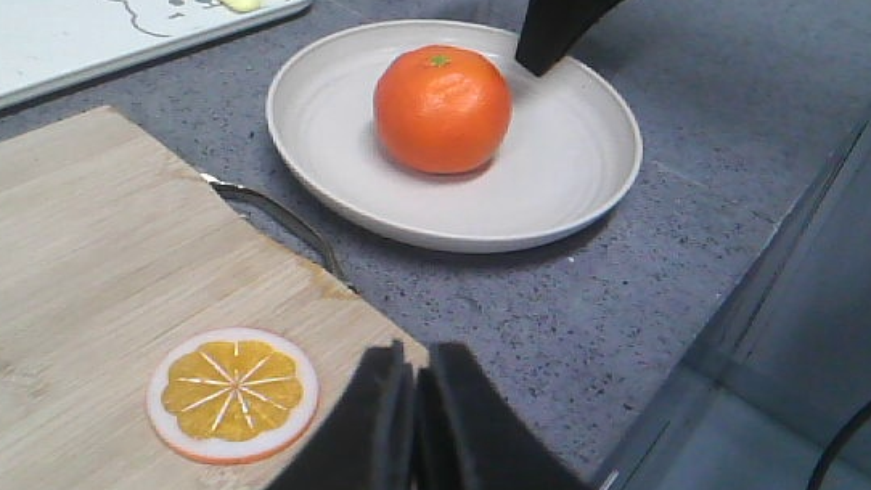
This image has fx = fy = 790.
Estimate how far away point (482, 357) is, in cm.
32.5
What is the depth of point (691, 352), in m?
0.36
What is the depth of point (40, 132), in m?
0.38
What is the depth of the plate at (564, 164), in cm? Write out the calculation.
Actual size ≈ 19.3 cm
Edges: (267, 99), (636, 173)
Size in pixels = √((636 − 267)² + (173 − 99)²) = 376 px
Depth = focal length × actual size / size in pixels = 790 × 19.3 / 376 = 40.6 cm
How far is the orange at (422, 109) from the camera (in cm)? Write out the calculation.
Actual size ≈ 7.0 cm
Edges: (375, 109), (511, 109)
Size in pixels = 511 − 375 = 136 px
Depth = focal length × actual size / size in pixels = 790 × 7.0 / 136 = 40.7 cm
